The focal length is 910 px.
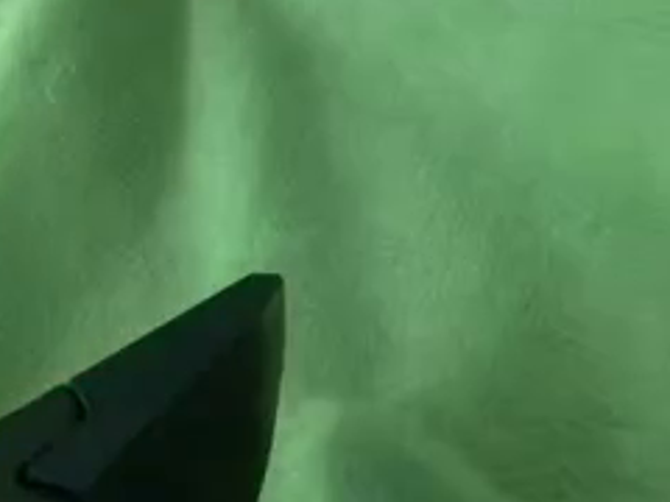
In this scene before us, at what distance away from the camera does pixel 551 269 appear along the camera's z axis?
0.430 ft

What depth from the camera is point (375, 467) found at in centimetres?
12.0

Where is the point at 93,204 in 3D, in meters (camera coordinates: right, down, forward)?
(-0.036, -0.007, 0.141)

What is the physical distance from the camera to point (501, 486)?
11.9 centimetres

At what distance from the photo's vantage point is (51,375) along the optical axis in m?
0.131

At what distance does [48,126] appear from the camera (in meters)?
0.144

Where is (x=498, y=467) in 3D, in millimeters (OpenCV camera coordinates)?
(22, 28, 120)

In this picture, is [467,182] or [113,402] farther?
[467,182]

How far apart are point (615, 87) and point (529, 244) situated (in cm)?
3.3

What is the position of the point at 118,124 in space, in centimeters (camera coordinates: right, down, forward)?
(-3.4, -2.0, 14.6)

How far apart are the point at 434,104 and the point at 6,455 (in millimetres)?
93

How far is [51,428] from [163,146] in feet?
0.264

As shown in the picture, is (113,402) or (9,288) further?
(9,288)

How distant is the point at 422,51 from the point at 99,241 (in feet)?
0.194

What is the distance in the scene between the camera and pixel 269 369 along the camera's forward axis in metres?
0.101

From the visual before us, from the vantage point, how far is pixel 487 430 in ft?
0.400

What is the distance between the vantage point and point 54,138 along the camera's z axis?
143 millimetres

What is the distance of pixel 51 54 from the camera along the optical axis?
149 mm

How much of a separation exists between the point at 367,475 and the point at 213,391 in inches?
1.71

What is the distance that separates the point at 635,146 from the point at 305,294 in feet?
0.188

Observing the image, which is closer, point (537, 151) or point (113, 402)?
point (113, 402)
